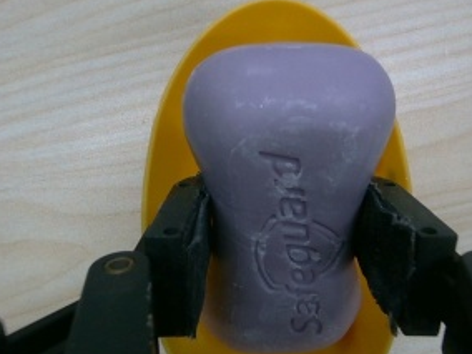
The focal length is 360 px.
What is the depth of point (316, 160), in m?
0.08
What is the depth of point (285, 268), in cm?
8.3
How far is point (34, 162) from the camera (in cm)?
15.0
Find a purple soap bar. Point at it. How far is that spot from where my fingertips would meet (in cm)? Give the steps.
Where the fingertips would meet: pixel (285, 200), depth ≈ 11.4 cm
Purple soap bar: pixel (290, 102), depth ≈ 7.6 cm
Ahead = object depth - fingertip depth = 7.6 - 11.4 = -3.8 cm
Right of the fingertips ≈ -0.2 cm
Down from the fingertips ≈ -2.3 cm
Total distance = √(ahead² + right² + down²) = √((-3.8)² + (-0.2)² + (-2.3)²) = 4.4 cm
